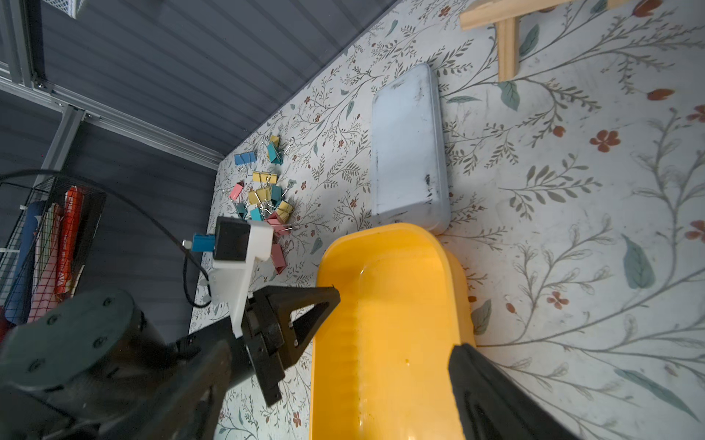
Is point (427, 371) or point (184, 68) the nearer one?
point (427, 371)

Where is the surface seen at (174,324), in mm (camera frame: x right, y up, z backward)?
(-495, -300, -730)

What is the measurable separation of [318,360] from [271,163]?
40.6 cm

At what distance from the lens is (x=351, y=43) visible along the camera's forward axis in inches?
18.75

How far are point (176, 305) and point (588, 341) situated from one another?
0.90m

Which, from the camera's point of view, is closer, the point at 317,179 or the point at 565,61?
the point at 565,61

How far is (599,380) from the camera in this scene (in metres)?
0.17

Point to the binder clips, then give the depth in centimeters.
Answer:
(267, 194), 53.6 centimeters

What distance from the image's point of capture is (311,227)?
43.5 cm

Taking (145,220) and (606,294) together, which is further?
(145,220)

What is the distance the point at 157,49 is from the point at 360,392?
2.320ft

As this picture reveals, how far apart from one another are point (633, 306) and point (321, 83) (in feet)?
1.75

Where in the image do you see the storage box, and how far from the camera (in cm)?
[401, 324], 27.1 cm

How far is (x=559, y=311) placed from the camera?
0.630 feet

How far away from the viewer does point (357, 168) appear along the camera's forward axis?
1.270 ft

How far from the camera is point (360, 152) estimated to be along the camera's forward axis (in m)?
0.39

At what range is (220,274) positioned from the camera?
21.6 centimetres

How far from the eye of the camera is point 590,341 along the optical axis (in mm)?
177

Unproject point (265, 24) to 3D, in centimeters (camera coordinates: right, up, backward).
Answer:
(-14.6, 34.5, -47.6)

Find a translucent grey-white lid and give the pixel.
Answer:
(406, 151)
